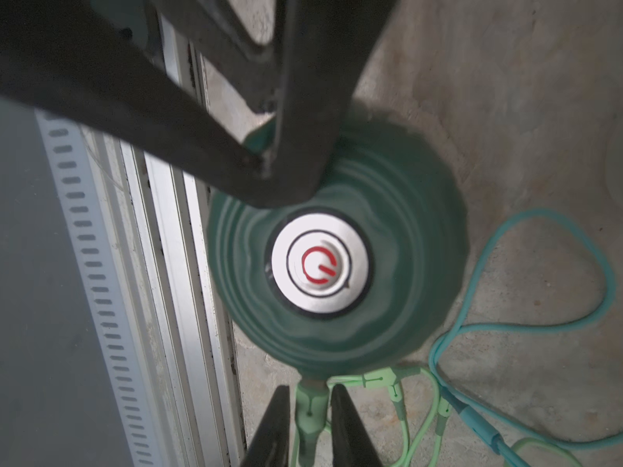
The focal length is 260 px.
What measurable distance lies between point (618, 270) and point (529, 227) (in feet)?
0.176

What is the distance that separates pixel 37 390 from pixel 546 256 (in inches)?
19.27

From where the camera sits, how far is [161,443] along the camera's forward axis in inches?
10.12

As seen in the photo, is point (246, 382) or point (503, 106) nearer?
point (503, 106)

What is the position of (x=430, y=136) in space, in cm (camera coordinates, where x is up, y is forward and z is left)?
(5.3, 15.9, -7.0)

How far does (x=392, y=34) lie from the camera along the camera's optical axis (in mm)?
153

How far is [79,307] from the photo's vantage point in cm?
24.2

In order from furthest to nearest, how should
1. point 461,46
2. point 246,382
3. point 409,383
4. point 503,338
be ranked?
point 246,382, point 409,383, point 503,338, point 461,46

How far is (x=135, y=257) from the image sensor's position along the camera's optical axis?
21.8 cm

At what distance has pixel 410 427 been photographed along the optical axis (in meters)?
0.202

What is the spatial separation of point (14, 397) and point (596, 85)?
0.573 meters

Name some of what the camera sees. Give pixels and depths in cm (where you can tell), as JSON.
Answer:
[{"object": "teal cable", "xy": [561, 217]}, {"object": "pale-green plug", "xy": [310, 408], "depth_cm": 7.9}, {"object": "silver power button", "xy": [321, 266]}]

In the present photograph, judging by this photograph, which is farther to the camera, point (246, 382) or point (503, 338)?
point (246, 382)

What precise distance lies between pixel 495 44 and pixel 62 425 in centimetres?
50.3

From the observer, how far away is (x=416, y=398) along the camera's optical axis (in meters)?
0.195

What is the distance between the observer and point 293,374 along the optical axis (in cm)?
21.4

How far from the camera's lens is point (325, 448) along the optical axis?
224 mm

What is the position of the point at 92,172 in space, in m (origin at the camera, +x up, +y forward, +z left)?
(0.045, 0.208, 0.174)
